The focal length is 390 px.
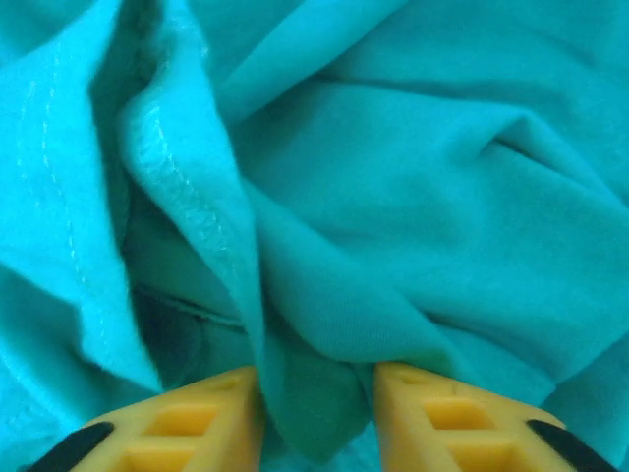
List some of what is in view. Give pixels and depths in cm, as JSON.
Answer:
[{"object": "t-shirt", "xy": [324, 394], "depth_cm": 9.1}]

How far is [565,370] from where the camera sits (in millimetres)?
94

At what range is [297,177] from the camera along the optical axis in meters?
0.10

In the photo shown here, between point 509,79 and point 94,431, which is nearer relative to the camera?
point 94,431

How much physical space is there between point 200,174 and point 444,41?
0.07m

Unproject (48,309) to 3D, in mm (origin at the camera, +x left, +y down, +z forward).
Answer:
(64, 17, 90)

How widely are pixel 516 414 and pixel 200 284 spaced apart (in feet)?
0.22

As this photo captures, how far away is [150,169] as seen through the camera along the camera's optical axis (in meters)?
0.06

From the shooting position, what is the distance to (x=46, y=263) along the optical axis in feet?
0.24

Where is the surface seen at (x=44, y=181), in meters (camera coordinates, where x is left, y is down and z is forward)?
(0.046, -0.009, 0.065)

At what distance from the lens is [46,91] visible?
0.203ft

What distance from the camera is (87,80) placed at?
6.2 cm

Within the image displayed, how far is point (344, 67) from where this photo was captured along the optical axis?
97 millimetres

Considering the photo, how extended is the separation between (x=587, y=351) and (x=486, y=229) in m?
0.04

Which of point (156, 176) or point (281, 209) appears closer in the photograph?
point (156, 176)

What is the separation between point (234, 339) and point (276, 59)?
0.220 feet

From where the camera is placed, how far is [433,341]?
0.273 feet

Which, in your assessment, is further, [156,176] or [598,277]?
[598,277]
